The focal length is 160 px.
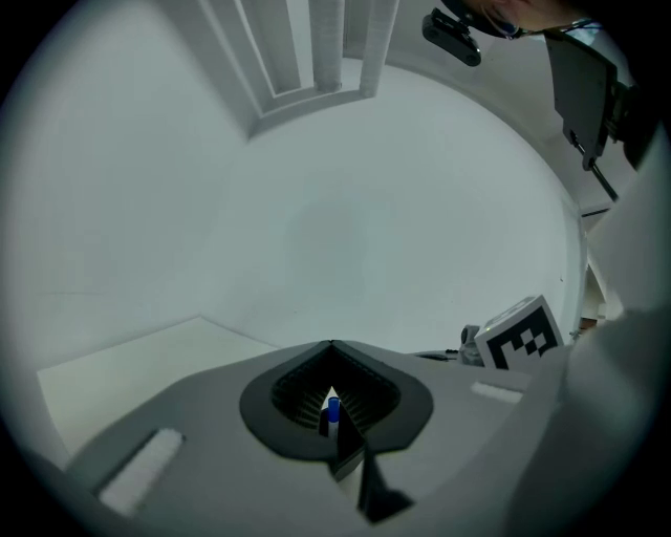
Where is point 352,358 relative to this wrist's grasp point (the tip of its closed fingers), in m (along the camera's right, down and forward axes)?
(0.003, 0.000, -0.025)

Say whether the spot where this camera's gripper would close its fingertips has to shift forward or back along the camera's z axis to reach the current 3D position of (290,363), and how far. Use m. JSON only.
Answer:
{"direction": "back", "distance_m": 0.031}

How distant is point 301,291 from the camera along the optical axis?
55.3cm

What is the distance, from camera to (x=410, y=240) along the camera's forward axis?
1.826 ft

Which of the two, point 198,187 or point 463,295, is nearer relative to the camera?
point 198,187

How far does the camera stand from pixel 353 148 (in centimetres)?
57.0

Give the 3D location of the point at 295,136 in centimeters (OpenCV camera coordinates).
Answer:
(-17.5, -57.7, 57.3)

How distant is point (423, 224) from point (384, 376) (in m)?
0.626

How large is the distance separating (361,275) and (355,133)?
2.027 ft

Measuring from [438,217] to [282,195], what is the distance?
62.6 cm

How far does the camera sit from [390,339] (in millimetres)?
547

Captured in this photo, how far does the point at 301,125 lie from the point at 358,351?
87.2cm

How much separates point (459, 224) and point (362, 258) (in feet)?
1.495

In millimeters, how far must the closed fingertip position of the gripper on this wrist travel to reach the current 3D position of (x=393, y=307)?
496

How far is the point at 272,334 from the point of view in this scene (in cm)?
54.8

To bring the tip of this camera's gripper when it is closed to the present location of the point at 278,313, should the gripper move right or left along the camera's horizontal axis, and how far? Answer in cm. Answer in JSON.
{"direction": "left", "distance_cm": 21.5}

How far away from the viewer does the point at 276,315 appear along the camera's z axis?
55.0cm

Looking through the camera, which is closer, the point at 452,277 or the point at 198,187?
the point at 198,187

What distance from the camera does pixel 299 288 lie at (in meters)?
0.553

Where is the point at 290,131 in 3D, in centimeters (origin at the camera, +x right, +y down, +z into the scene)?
(-19.8, -61.5, 57.4)

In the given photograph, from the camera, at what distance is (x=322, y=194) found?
0.564 m

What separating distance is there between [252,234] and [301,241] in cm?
19.8

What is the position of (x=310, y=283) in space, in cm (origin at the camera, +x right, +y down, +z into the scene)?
(-8.5, 5.9, 55.4)

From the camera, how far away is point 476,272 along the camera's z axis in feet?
1.808
